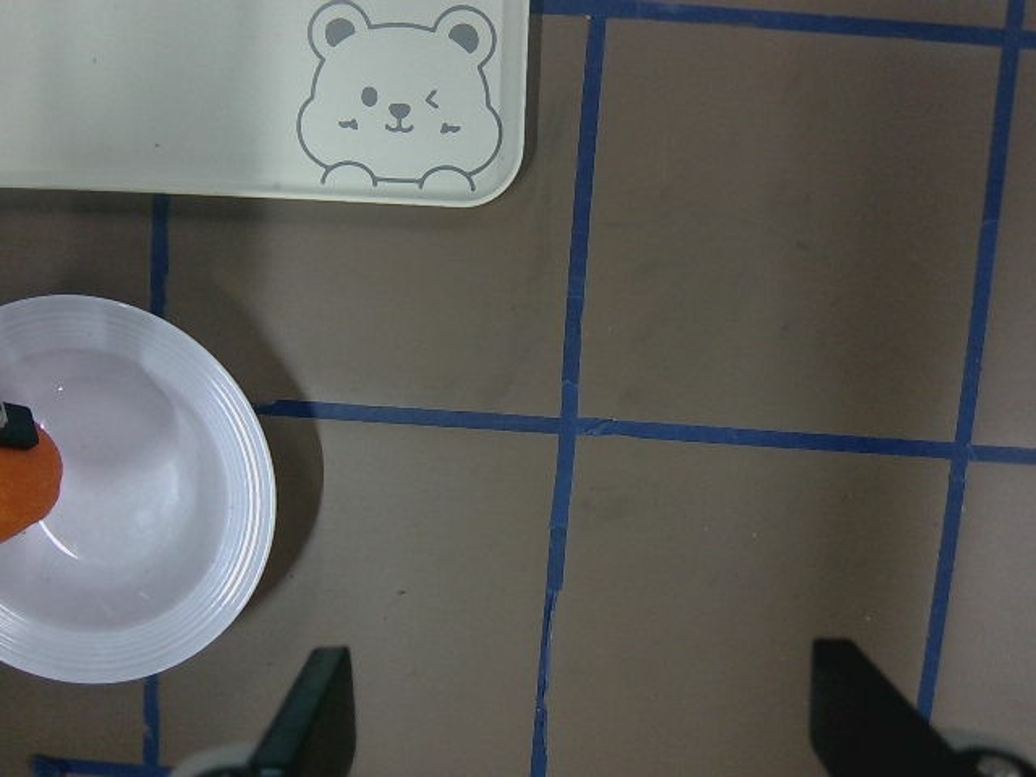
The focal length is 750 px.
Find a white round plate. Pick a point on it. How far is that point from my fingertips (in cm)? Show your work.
Where the fingertips would meet: at (578, 664), depth ~ 16.0 cm
White round plate: at (141, 565), depth ~ 44.7 cm
Ahead = object depth - fingertip depth = 44.7 - 16.0 = 28.7 cm
Right of the fingertips ~ -24.2 cm
Down from the fingertips ~ 4.9 cm
Straight-line distance = sqrt(ahead**2 + right**2 + down**2) = sqrt(28.7**2 + (-24.2)**2 + 4.9**2) = 37.9 cm
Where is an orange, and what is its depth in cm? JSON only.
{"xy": [29, 473], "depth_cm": 36.5}
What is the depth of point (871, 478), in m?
0.451
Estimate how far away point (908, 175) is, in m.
0.431
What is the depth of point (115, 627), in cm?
43.9
